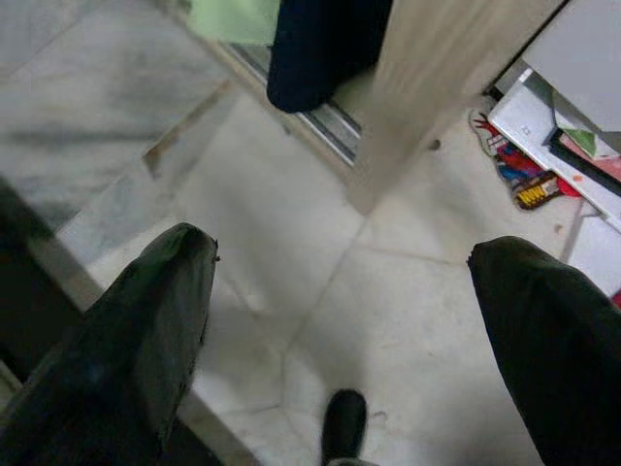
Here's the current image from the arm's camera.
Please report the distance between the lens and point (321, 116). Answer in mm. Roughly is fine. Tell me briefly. 624mm or so.
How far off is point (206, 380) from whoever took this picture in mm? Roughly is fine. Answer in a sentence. That's 669mm.
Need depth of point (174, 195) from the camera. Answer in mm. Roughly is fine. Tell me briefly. Looks like 684mm.
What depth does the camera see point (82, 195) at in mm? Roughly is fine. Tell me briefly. Estimated at 686mm.
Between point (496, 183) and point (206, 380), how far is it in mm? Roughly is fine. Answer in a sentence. I'd say 598mm.
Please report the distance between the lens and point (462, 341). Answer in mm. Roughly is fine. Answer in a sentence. Point (462, 341) sits about 655mm away.
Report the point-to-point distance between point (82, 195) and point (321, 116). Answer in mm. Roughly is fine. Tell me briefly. Best guess: 438mm.
